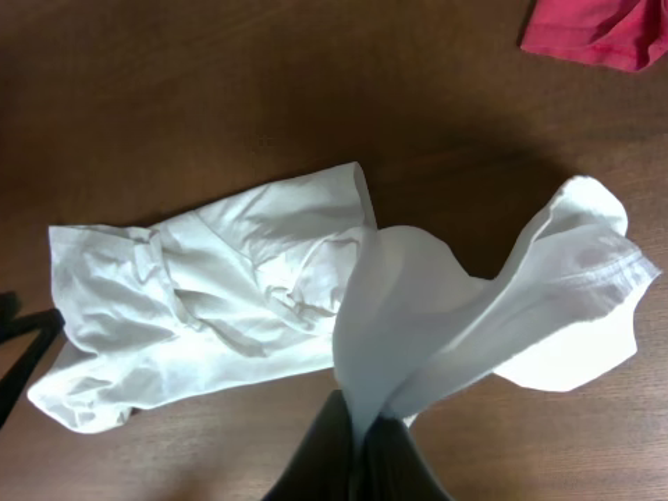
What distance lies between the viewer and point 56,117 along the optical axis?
48.6 centimetres

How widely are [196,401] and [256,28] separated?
360 mm

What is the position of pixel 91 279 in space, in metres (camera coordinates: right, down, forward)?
(-0.238, 0.028, 0.455)

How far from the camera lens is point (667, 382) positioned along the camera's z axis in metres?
0.31

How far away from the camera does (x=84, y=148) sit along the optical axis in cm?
47.7

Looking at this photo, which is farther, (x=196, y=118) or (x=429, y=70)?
(x=196, y=118)

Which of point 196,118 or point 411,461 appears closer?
point 411,461

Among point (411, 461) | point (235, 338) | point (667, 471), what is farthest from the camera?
point (235, 338)

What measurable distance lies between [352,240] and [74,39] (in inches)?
14.37

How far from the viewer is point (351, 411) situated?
3.26 inches

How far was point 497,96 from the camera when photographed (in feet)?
1.09

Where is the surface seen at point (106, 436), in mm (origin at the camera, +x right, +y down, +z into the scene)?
(-252, 207, 512)

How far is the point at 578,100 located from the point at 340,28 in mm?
194

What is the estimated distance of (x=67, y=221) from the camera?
0.50 metres

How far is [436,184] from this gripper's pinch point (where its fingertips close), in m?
0.29

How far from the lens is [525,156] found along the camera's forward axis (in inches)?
13.02

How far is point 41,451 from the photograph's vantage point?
55.1 centimetres

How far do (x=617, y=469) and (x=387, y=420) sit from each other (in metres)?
0.36

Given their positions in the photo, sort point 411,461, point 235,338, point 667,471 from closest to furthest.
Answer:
point 411,461 → point 667,471 → point 235,338

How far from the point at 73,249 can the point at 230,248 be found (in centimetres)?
19.6

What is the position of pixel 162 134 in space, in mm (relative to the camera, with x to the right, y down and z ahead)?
(-165, -112, 442)

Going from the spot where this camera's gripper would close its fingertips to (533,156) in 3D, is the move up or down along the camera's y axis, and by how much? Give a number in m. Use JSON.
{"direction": "up", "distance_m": 0.105}

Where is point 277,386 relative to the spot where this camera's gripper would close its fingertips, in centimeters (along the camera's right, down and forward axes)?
(-5.7, 9.3, 33.4)

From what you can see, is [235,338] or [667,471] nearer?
[667,471]

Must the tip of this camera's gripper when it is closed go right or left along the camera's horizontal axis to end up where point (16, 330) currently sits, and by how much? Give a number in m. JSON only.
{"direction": "left", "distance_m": 0.206}

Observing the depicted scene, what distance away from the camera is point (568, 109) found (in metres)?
0.32

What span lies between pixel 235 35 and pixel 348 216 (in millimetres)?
192
